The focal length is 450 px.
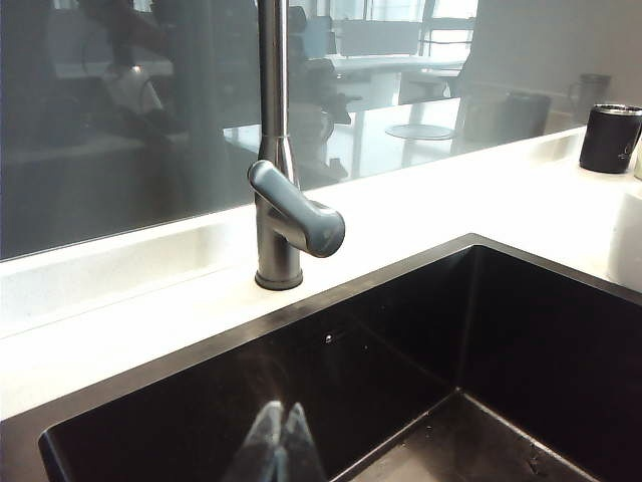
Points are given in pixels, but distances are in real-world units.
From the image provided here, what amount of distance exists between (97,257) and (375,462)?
1.145 ft

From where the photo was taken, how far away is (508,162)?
2.548 feet

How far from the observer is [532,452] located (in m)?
0.506

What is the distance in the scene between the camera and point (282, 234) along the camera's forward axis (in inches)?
15.56

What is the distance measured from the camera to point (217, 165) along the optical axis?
1.498ft

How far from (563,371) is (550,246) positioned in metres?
0.148

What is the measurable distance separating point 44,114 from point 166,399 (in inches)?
9.21

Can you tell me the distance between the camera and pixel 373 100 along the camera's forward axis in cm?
55.6

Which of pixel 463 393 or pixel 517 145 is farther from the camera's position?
pixel 517 145

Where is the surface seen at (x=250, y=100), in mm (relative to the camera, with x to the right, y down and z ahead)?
(-79, -141, 455)

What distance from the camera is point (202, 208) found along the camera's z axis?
462 millimetres

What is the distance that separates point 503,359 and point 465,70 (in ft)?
1.303

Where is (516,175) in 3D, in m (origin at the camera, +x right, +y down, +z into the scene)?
(0.330, -0.119, 0.808)

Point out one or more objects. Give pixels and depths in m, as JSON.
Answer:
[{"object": "dark sink", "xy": [522, 332], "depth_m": 0.504}, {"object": "faucet", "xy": [276, 201], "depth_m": 0.325}]

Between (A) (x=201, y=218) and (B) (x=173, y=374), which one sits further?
(A) (x=201, y=218)

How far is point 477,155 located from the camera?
723mm

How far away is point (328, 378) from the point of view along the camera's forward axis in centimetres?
42.3

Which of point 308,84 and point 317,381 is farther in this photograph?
point 308,84
